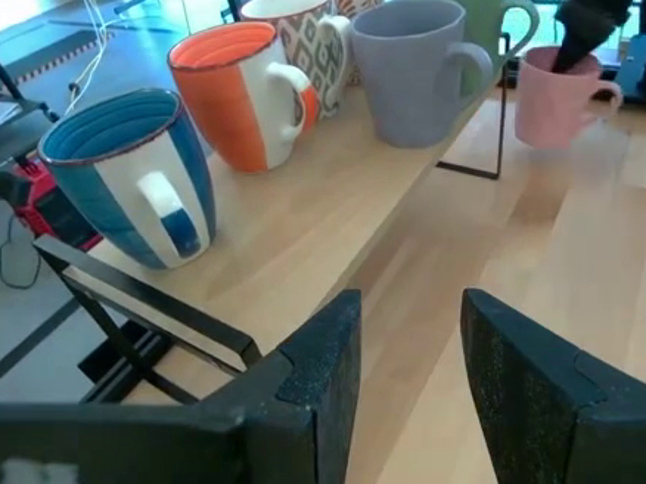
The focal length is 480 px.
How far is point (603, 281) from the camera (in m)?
0.462
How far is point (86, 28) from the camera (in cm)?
400.9
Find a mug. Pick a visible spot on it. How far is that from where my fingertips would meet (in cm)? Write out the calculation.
Where the fingertips would meet: pixel (410, 306), depth ≈ 11.0 cm
Mug: pixel (120, 152), depth ≈ 26.6 cm
Forward = object depth − fingertip depth = 26.6 − 11.0 = 15.6 cm
Right of the fingertips ≈ -14.8 cm
Down from the fingertips ≈ -5.9 cm
Total distance = √(forward² + right² + down²) = √(15.6² + (-14.8)² + (-5.9)²) = 22.3 cm
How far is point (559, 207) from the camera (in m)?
0.546
